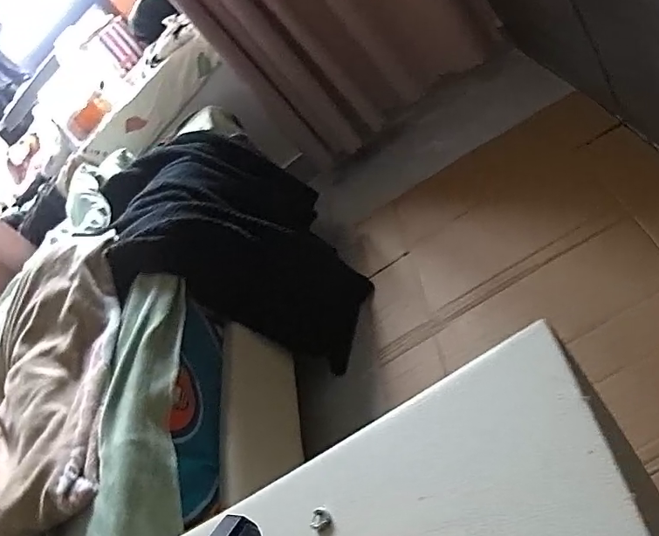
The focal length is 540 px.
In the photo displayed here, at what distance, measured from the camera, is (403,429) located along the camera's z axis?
29.3 cm

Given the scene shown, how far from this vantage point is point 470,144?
1.336 metres

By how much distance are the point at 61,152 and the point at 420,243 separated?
5.770 ft

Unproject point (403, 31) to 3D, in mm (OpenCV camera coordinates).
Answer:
(176, -697, 1465)

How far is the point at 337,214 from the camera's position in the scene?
154.8cm

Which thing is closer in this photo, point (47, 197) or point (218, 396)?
point (218, 396)

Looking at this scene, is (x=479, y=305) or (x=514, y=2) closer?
(x=479, y=305)

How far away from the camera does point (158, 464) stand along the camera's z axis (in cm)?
58.7

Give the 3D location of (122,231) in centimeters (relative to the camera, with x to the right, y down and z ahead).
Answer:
(-39.7, -8.2, 97.5)

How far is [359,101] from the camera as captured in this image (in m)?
1.553

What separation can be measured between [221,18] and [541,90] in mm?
895

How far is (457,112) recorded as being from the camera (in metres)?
1.502

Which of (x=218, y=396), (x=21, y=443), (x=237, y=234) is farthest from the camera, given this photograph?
(x=237, y=234)

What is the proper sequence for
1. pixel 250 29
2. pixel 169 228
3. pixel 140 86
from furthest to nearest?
1. pixel 140 86
2. pixel 250 29
3. pixel 169 228

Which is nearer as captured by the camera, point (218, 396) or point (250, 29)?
point (218, 396)

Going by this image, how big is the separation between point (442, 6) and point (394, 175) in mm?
520

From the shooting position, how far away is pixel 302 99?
1530 mm

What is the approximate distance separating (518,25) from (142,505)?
1425 mm

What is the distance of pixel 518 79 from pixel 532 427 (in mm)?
1405

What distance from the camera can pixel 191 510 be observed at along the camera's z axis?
606mm

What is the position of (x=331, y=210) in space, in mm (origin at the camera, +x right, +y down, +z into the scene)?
(1, -167, 1580)

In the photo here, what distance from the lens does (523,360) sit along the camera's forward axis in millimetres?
264

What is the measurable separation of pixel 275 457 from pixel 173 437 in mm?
190
